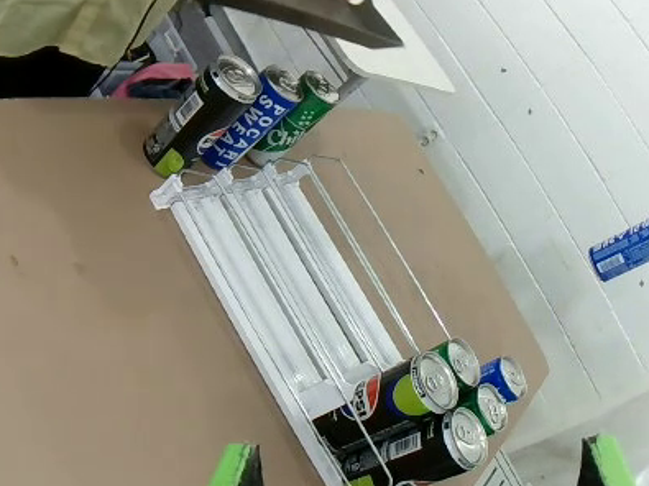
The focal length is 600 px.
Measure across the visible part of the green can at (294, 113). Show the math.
Physical span ≈ 13.4 cm
Edges: (250, 158), (328, 80)
Apparent span = √((328 - 250)² + (158 - 80)²) = 110 px
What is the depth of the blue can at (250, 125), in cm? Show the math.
Physical span ≈ 12.5 cm
Edges: (220, 168), (289, 74)
Apparent span = √((289 - 220)² + (168 - 74)²) = 117 px
Distance = focal length · physical span / apparent span = 600 · 12.5 / 117 = 64.1 cm
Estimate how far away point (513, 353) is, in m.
0.99
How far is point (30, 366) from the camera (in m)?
0.40
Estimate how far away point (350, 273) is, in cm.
75.8
